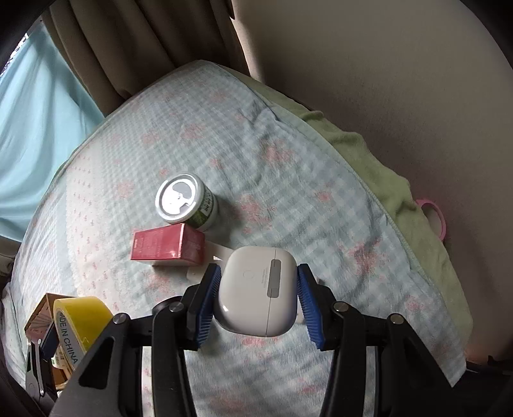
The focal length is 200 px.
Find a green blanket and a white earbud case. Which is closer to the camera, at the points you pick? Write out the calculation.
Green blanket: pixel (376, 177), depth: about 23.4 cm
White earbud case: pixel (256, 288), depth: about 9.5 cm
Compare the depths: 9.5 < 23.4
Closer: white earbud case
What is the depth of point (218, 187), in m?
0.26
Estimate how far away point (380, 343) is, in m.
0.06
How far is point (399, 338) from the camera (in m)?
0.05
